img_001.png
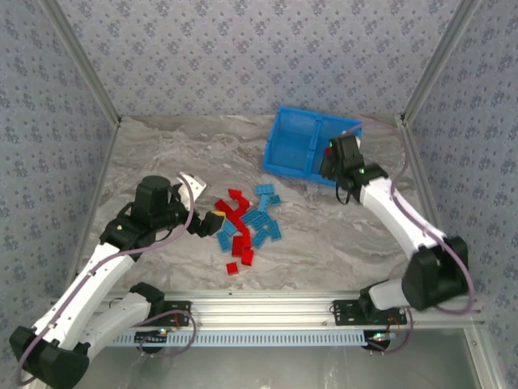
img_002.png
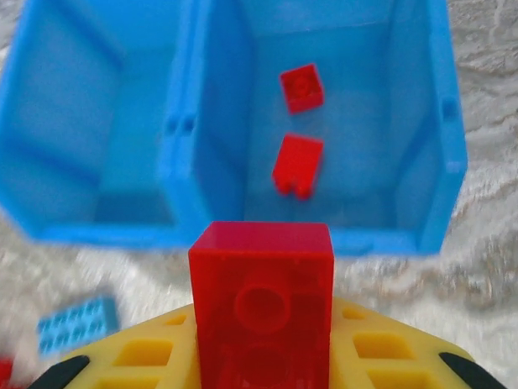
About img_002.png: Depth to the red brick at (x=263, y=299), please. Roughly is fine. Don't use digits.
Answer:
seven centimetres
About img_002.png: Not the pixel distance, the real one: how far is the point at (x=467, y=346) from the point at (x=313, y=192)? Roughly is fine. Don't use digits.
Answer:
sixteen centimetres
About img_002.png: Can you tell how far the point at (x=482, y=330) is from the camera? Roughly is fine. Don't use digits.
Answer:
twenty-three centimetres
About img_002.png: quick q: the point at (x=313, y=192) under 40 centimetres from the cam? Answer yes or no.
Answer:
yes
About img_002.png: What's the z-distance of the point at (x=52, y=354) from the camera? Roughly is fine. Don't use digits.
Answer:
twenty-nine centimetres
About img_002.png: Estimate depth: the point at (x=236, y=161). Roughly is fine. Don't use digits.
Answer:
twenty-seven centimetres
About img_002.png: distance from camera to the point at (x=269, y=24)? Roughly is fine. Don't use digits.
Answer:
thirty-one centimetres
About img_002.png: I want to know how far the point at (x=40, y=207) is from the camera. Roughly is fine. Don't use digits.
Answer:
twenty-six centimetres
